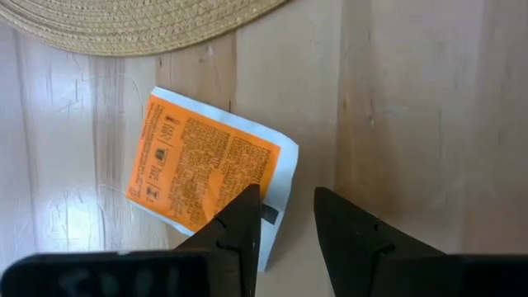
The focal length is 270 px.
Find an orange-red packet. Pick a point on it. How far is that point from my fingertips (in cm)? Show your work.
Where the fingertips would meet: pixel (291, 197), depth ≈ 11.0 cm
Orange-red packet: pixel (209, 153), depth ≈ 12.0 cm
Forward = object depth - fingertip depth = 12.0 - 11.0 = 1.0 cm
Right of the fingertips ≈ -3.5 cm
Down from the fingertips ≈ -1.8 cm
Distance = sqrt(forward^2 + right^2 + down^2) = sqrt(1.0^2 + (-3.5)^2 + (-1.8)^2) = 4.1 cm
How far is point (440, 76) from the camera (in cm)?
9.6
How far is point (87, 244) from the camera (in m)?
0.160
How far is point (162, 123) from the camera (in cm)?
12.8
